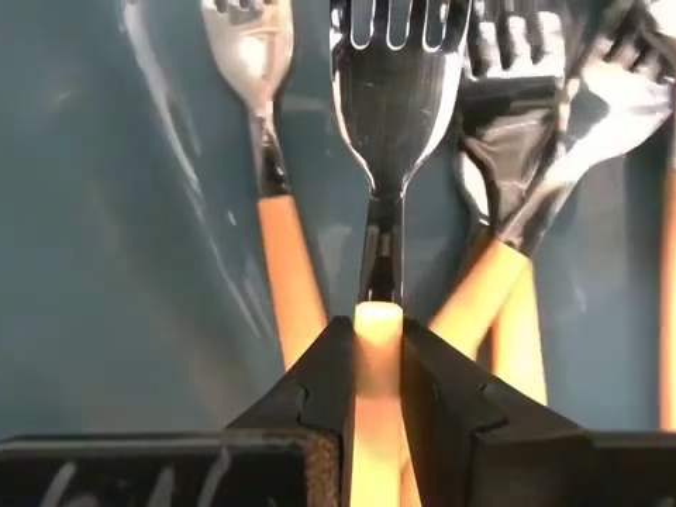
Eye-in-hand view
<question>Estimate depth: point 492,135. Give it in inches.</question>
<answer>about 4.6 in</answer>
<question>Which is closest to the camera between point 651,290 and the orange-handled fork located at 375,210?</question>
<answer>the orange-handled fork located at 375,210</answer>
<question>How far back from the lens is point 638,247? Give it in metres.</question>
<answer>about 0.129 m</answer>
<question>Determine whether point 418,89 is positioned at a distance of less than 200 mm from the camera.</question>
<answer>yes</answer>
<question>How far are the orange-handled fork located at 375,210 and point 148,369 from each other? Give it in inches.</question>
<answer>about 4.6 in</answer>
